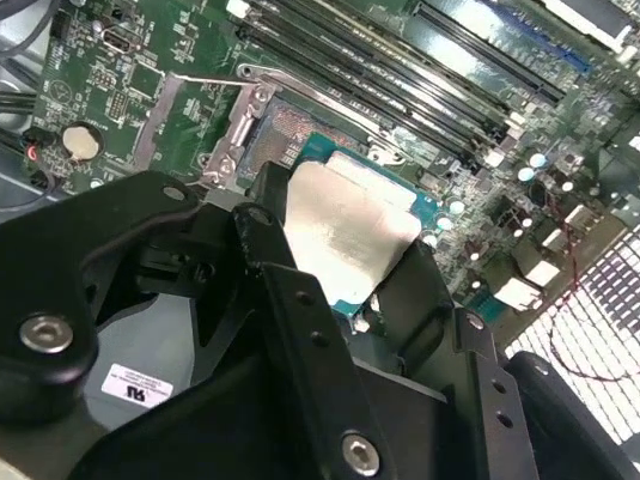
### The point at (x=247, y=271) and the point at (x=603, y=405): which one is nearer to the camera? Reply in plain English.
The closer one is the point at (x=247, y=271).

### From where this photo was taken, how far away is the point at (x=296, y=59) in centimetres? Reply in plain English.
Somewhere near 24.1cm.

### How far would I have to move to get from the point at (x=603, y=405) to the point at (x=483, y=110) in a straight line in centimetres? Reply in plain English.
They're about 15.4cm apart.

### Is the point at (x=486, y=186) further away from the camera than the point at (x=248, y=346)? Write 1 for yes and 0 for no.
1

